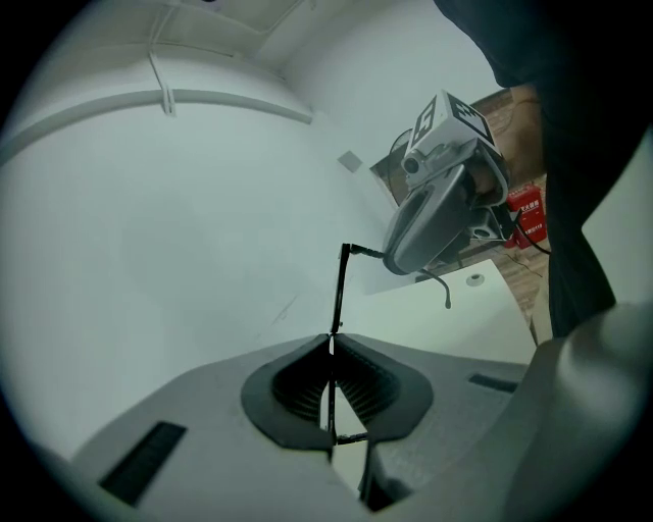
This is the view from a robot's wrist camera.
What depth would a depth sensor at the camera report for the point at [384, 143]? Reply in plain English.
Answer: Looks like 1.205 m.
Would you say the point at [204, 300] lies more than 0.2 m from where the camera is?
Answer: Yes.
Is the point at [324, 261] farther from the camera than the point at [464, 294]?
Answer: Yes.
Distance from the point at [464, 294] to the point at [204, 300]? Reply in plain English.
Answer: Straight line: 0.756 m.
From the camera, how far is the point at [332, 220]? Reply in plain English.
Answer: Depth: 0.844 m.
camera to the point at [327, 145] distance pls
Reply in plain English.
Answer: Its depth is about 1.305 m.
I'd like the distance from the camera to the point at [348, 189]. Reply in plain English.
Answer: It's roughly 1.206 m from the lens.
